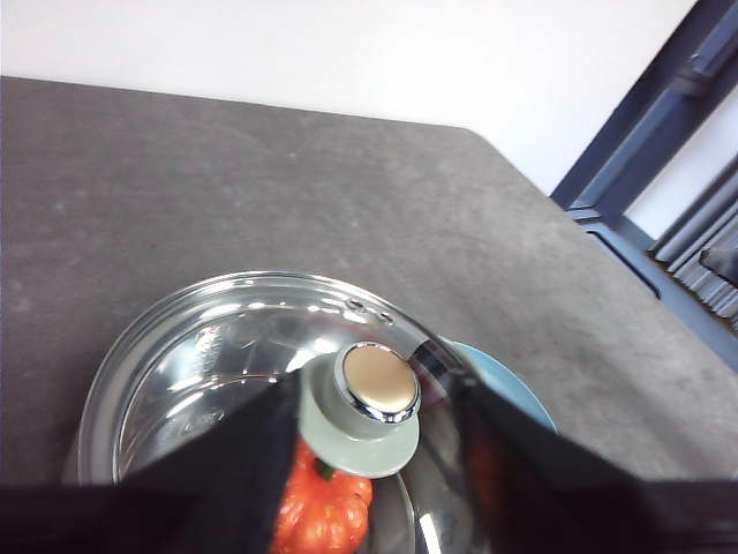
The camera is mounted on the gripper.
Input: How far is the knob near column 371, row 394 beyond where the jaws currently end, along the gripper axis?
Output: About 8.9 cm.
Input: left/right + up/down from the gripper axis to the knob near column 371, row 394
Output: Left: 0.3 cm, down: 6.1 cm.
